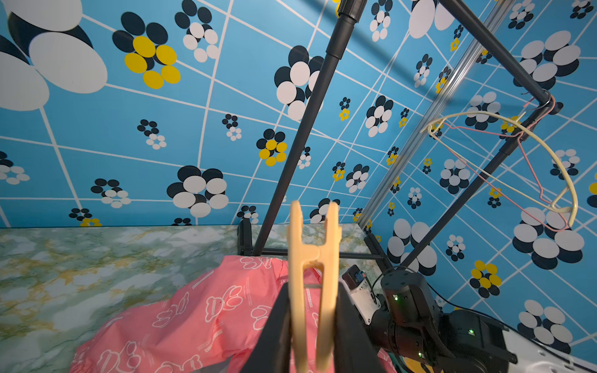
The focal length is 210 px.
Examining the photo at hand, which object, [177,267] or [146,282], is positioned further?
[177,267]

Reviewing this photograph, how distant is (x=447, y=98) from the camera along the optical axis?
78.5 cm

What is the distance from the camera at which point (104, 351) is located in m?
0.317

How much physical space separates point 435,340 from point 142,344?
0.435 m

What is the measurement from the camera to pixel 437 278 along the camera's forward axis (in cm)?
75.7

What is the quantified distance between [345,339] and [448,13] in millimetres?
857

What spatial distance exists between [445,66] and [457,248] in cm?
59.4

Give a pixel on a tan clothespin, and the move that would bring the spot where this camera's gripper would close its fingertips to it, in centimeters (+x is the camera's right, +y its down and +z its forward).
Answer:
(312, 258), offset (0.1, -1.8, -0.8)

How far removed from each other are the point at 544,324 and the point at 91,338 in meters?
0.984

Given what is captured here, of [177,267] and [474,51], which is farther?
[474,51]

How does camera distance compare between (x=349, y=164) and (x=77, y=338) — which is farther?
(x=349, y=164)

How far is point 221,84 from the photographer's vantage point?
0.481 metres

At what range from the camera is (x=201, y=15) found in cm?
40.3

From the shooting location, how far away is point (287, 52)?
504 mm

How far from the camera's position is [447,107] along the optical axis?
0.791 m

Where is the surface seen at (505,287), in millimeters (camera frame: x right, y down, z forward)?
(568, 305, 603)

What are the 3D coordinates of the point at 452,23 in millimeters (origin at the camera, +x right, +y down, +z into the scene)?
(446, -444, 648)

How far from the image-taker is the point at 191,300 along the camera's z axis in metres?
0.356
